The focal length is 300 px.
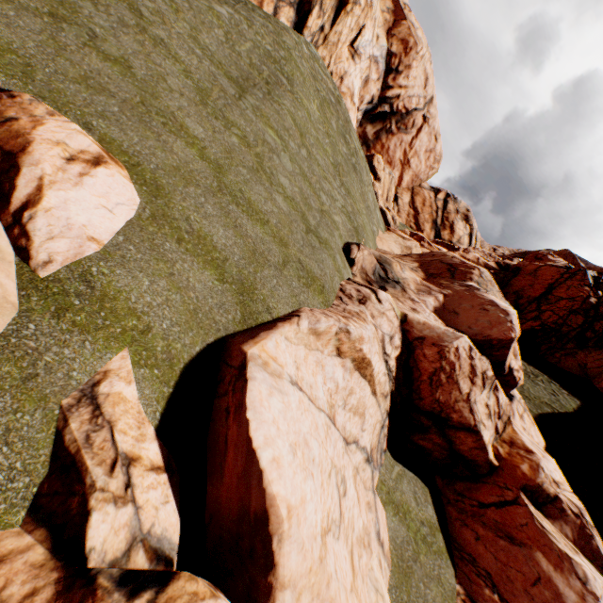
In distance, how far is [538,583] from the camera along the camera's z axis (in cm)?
978

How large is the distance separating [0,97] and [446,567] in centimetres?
1711

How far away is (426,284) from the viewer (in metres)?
17.8

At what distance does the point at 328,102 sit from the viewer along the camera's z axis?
24203 millimetres

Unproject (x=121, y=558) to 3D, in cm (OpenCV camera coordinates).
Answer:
(-205, 292, 343)

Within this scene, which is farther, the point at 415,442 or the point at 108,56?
the point at 415,442

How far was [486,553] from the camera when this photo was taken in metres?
10.5

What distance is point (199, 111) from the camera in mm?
10695

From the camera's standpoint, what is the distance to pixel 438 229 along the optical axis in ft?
186

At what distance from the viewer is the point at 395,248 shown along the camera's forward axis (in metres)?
27.2

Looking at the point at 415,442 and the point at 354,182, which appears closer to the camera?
the point at 415,442

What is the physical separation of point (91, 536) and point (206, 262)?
18.0 ft

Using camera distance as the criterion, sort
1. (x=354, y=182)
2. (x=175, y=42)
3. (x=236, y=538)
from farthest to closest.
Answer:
(x=354, y=182), (x=175, y=42), (x=236, y=538)

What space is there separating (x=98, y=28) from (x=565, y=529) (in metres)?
23.4

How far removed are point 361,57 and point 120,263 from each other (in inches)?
1686

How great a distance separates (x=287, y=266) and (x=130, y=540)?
7.80 metres

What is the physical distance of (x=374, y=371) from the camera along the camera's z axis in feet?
34.1

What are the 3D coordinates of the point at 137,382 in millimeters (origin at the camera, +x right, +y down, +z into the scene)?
(-2663, 1305, 4883)

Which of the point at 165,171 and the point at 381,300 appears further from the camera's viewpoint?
the point at 381,300

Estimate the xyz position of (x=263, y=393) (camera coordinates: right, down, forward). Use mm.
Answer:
(-705, 1698, 5574)

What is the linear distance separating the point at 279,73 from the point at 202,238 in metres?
16.2

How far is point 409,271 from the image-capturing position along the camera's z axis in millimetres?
18453

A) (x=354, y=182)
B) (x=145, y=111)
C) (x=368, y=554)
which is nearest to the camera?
(x=368, y=554)
